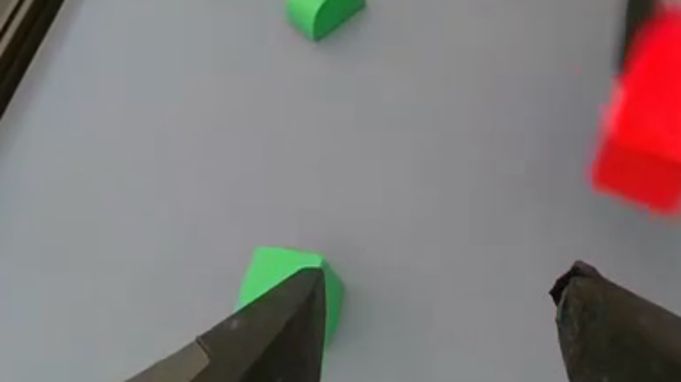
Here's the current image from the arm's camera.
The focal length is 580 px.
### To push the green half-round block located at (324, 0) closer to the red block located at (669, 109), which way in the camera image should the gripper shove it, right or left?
right

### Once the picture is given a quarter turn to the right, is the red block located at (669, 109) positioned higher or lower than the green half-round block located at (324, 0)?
lower

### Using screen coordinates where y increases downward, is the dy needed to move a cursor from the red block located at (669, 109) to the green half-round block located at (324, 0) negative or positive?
negative

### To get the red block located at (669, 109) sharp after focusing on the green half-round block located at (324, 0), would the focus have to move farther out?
no

